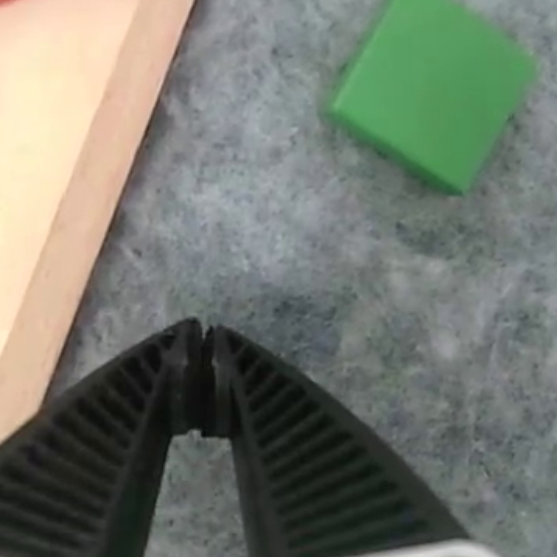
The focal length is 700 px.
* **the green square physical width (centimeters):** 3.6
* **the green square camera depth (centimeters):** 15.2
